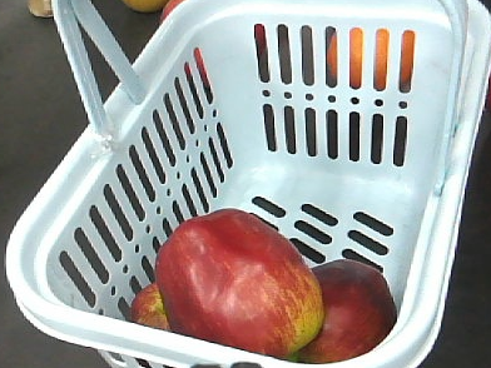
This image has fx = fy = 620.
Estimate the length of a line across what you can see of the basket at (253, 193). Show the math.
True size ≈ 20.1 cm
Edges: (62, 160), (458, 230)
Apparent size = √((458 − 62)² + (230 − 160)²) = 402 px
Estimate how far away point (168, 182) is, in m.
0.408
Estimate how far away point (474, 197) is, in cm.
46.7
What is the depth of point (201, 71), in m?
0.443
